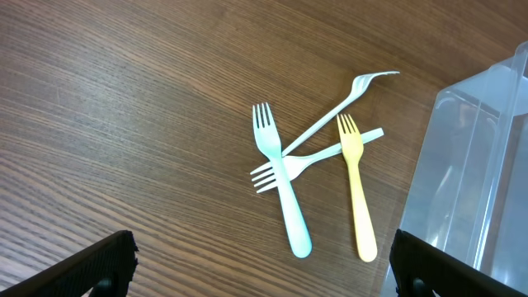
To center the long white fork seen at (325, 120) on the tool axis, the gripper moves 6.6 centimetres to the right and 2.7 centimetres down.
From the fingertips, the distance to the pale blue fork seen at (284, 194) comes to 17.1 centimetres.
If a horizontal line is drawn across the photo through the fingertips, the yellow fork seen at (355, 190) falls above it.
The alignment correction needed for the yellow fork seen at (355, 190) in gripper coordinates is 9.9 centimetres to the right and 9.4 centimetres down.
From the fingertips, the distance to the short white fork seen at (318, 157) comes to 19.4 centimetres.
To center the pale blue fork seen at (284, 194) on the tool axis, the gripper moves 2.0 centimetres to the right and 8.5 centimetres down.
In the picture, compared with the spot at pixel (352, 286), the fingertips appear higher.
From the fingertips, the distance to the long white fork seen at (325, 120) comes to 21.5 centimetres.
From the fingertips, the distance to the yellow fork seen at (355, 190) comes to 21.6 centimetres.
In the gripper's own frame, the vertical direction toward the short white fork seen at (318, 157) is down.
